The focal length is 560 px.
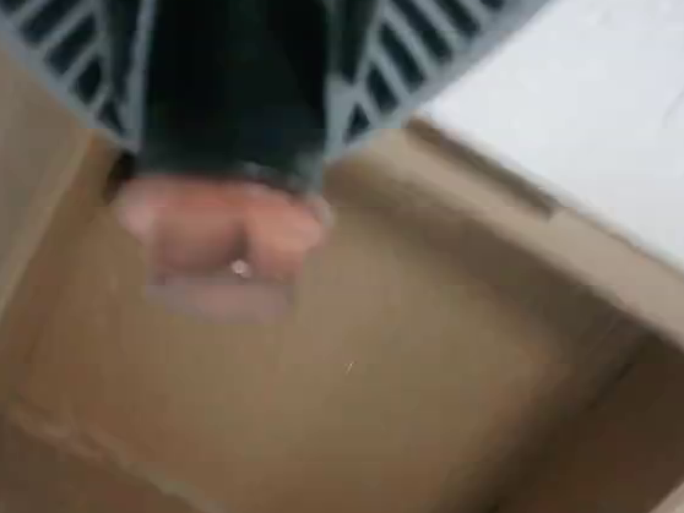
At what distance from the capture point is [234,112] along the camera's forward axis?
7.5 cm

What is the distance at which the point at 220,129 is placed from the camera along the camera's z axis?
2.97 inches

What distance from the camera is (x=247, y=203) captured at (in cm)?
7.6

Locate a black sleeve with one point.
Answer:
[234, 63]

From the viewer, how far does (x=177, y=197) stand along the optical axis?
0.07 meters

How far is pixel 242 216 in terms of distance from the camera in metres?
0.08

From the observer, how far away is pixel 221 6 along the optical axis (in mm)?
83

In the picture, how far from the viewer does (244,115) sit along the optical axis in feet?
0.25

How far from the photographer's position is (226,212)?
0.08 metres
